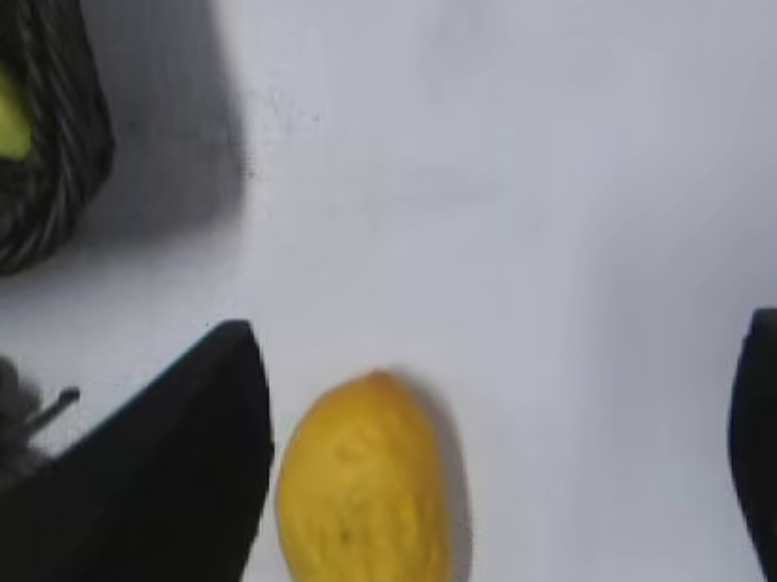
Work out how far the gripper fingertips are from the basket at (38, 143). Measure in centimetres. No need to be exact. Number only. 22
